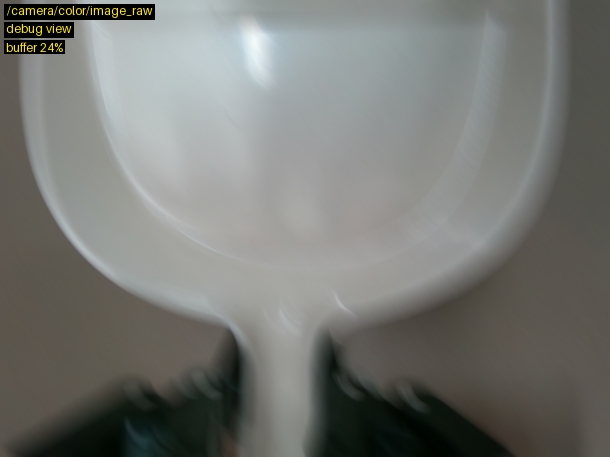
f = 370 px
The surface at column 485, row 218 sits 17.4 cm from the camera.
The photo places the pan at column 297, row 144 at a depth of 20.6 cm.
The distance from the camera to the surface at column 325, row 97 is 20.3 cm.
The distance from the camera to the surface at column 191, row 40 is 20.3 cm.
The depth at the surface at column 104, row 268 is 14.9 cm.
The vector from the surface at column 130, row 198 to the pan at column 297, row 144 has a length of 9.5 cm.
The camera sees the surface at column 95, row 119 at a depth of 19.7 cm.
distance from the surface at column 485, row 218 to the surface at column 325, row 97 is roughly 10.4 cm
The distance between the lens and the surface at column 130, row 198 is 19.7 cm.
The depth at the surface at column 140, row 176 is 20.7 cm.
